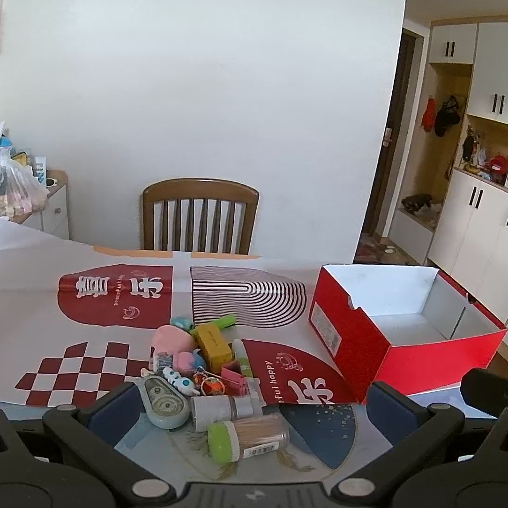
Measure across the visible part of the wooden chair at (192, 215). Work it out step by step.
Physical span ~ 45.9 cm
Endpoints: (140, 213), (255, 218)
Span in pixels = sqrt((255 - 140)**2 + (218 - 213)**2) = 115 px
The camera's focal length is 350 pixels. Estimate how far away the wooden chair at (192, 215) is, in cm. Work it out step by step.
Depth = focal length * physical span / span in pixels = 350 * 45.9 / 115 = 139.7 cm
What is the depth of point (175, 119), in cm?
117.7
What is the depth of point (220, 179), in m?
1.320
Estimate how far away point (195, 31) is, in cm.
100.5
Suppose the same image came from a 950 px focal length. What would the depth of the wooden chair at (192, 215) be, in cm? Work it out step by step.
Depth = focal length * physical span / span in pixels = 950 * 45.9 / 115 = 379.2 cm
